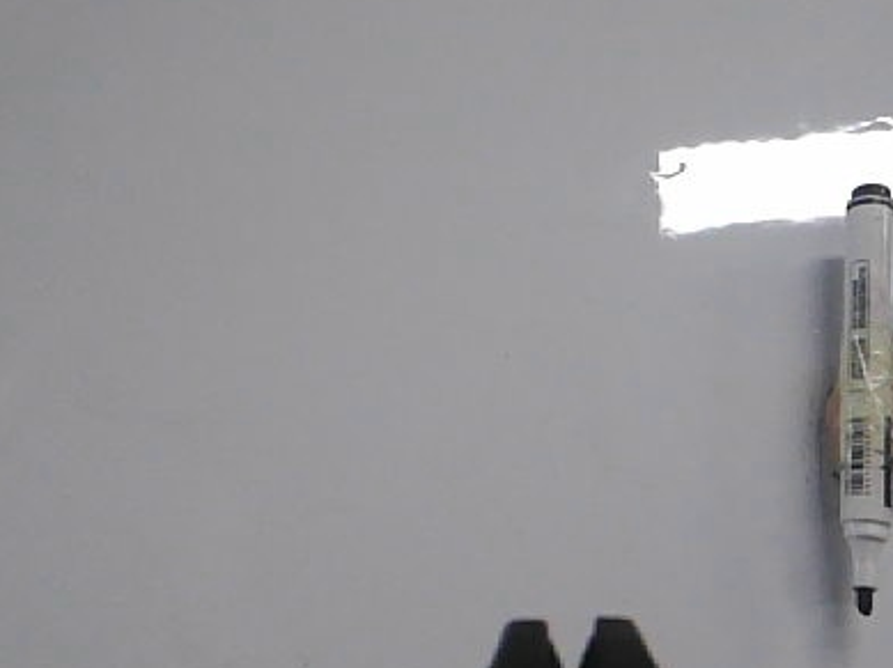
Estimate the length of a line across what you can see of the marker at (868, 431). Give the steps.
True size: about 13.6 cm
Opposite edges: (864, 184), (872, 611)
Size in pixels = sqrt((872 - 864)^2 + (611 - 184)^2) = 427 px
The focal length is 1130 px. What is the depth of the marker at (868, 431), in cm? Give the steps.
Depth = focal length * true size / size in pixels = 1130 * 13.6 / 427 = 36.0 cm
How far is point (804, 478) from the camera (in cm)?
35.5
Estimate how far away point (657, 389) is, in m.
0.366
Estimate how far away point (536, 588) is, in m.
0.341
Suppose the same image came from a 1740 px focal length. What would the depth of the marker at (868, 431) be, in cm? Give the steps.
Depth = focal length * true size / size in pixels = 1740 * 13.6 / 427 = 55.4 cm
